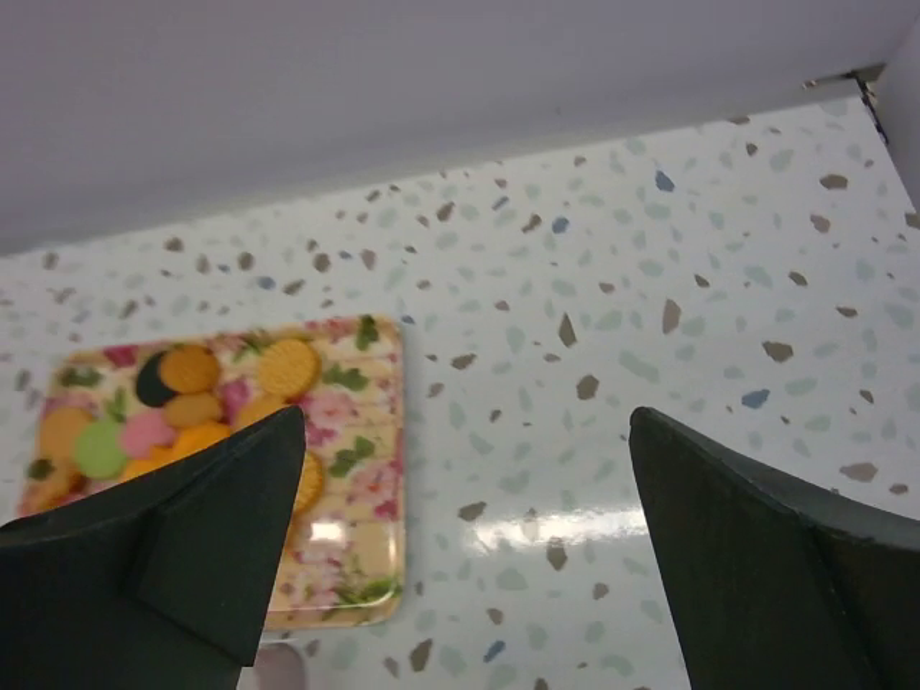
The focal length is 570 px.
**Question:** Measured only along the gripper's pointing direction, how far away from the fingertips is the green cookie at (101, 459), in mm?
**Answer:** 124 mm.

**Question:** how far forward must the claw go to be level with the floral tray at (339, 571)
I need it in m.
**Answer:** 0.046 m.

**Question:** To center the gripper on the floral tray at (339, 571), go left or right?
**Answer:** Left.

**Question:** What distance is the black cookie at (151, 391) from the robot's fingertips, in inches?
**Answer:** 14.7 in.

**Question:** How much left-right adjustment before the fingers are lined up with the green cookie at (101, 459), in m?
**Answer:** Left by 0.275 m.

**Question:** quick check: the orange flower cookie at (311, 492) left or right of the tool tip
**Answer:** Left.

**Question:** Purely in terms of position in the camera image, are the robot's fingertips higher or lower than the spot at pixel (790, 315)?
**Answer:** Lower.

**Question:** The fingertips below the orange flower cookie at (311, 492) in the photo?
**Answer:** No.

